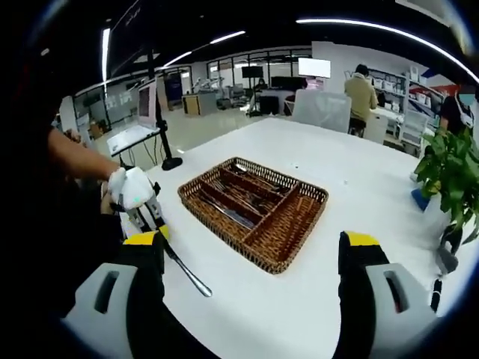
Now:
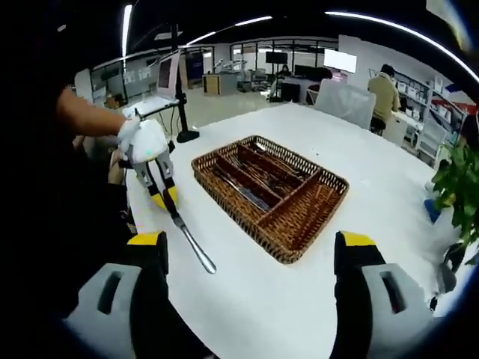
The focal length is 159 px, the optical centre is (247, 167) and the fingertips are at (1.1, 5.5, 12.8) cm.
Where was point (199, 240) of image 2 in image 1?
[192, 267]
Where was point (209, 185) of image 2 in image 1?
[197, 210]
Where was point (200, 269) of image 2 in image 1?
[198, 293]
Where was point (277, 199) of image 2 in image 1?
[259, 217]
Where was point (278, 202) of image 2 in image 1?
[261, 219]
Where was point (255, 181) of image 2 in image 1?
[238, 202]
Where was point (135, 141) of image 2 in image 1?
[124, 191]
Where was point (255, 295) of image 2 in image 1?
[250, 306]
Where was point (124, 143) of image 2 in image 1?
[115, 194]
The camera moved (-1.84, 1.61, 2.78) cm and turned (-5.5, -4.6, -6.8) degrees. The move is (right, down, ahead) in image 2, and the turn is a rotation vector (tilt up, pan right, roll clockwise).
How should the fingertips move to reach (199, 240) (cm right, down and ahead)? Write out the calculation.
Same point in image 1: (192, 267)
Lens distortion: too large to triangulate
Depth ≈ 28.2 cm
Right of the camera ≈ -9.6 cm
Down from the camera ≈ 14.6 cm
From the fingertips = (right, down, depth) - fingertips = (-9.6, 14.6, 28.2) - (1.1, 5.5, 12.8) = (-10.7, 9.1, 15.4) cm
Between the fingers? no
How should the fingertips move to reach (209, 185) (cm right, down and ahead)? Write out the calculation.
Same point in image 1: (197, 210)
Lens distortion: small
Corrected for the turn = (197, 210) rotated by (5.5, 4.6, 6.8) degrees = (208, 188)
Shift in y = 188 - 185 = 3 px, too small to triangulate
Depth ≈ 35.7 cm
Right of the camera ≈ -8.7 cm
Down from the camera ≈ 4.1 cm
From the fingertips = (right, down, depth) - fingertips = (-8.7, 4.1, 35.7) - (1.1, 5.5, 12.8) = (-9.8, -1.4, 22.9) cm
Between the fingers? no
